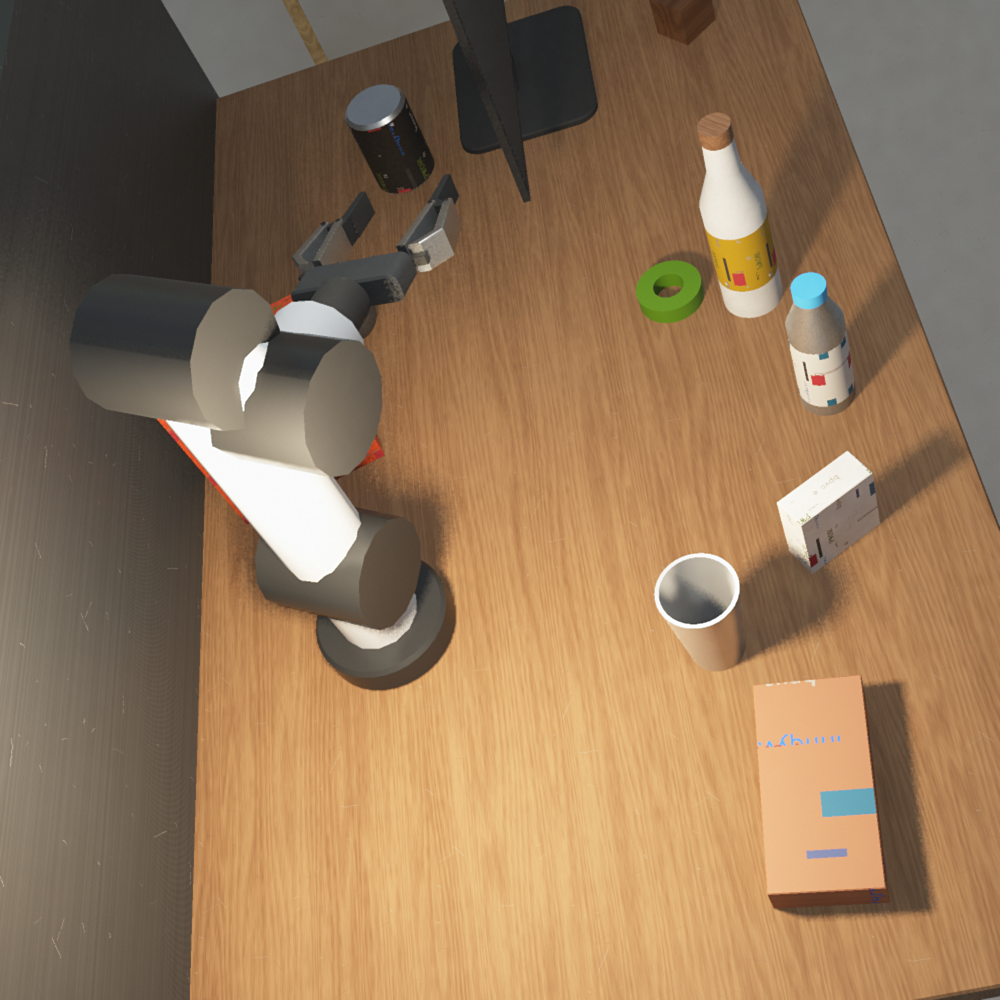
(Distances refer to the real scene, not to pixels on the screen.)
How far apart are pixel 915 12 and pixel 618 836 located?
2212 millimetres

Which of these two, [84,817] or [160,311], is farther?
[84,817]

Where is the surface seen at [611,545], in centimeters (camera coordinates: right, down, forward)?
(10.5, 4.3, 128.5)

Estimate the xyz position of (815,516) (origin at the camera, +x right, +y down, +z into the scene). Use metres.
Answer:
(0.263, 0.014, 1.143)

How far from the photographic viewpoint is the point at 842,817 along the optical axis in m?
1.04

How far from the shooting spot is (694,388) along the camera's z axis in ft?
4.44

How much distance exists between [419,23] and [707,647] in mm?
2508

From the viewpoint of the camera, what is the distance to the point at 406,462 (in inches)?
55.70

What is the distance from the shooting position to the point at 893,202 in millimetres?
2529

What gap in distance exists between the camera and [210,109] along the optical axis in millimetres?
1829

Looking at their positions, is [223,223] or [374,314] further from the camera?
[223,223]

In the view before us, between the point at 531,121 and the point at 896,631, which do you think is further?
the point at 531,121

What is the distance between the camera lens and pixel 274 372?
3.127 feet

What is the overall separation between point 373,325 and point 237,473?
0.51 m

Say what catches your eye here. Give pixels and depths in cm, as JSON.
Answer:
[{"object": "can", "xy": [390, 139], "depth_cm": 157.2}]

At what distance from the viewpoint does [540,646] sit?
124.9 cm

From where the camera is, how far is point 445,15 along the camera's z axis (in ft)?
10.69

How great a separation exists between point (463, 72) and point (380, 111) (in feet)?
0.66
